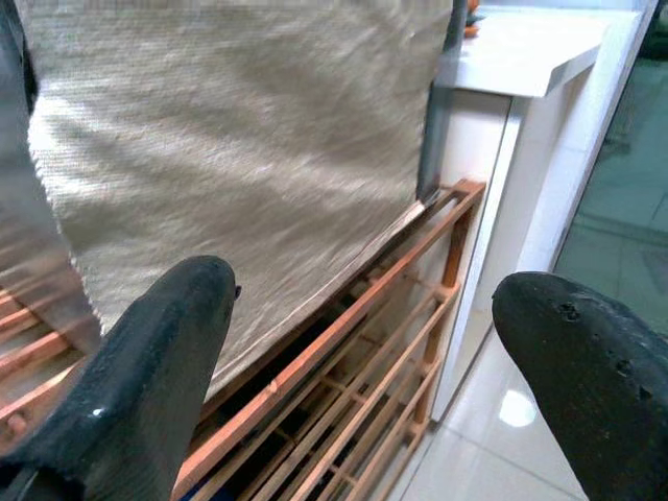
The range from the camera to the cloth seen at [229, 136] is 217 mm.
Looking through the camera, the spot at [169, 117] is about 191 mm away.
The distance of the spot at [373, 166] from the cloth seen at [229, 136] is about 156 mm.
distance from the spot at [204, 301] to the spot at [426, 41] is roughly 339 mm
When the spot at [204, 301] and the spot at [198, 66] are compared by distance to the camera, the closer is the spot at [204, 301].
